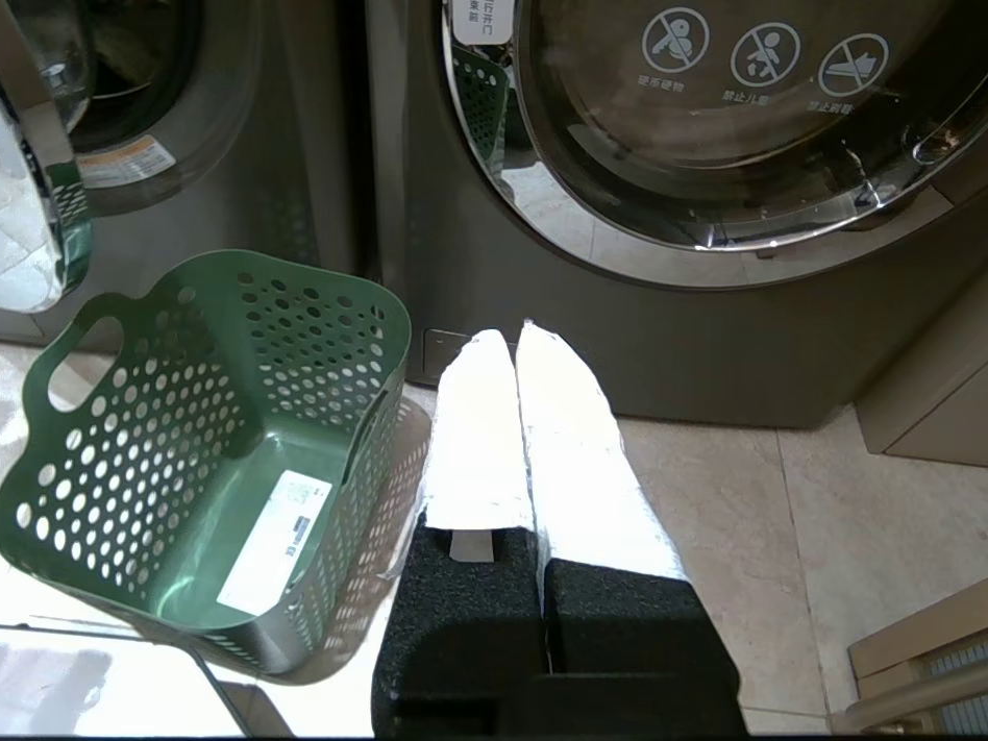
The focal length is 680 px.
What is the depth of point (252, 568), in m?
0.859
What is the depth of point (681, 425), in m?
1.012
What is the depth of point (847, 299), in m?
0.757
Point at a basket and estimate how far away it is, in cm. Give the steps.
Position in the image: (309, 345)
Endpoints: (133, 616), (273, 258)
Apparent size = sqrt((273 - 133)^2 + (616 - 258)^2) = 384 px
Physical size ≈ 44.3 cm
Depth = focal length * physical size / apparent size = 680 * 44.3 / 384 = 78.4 cm
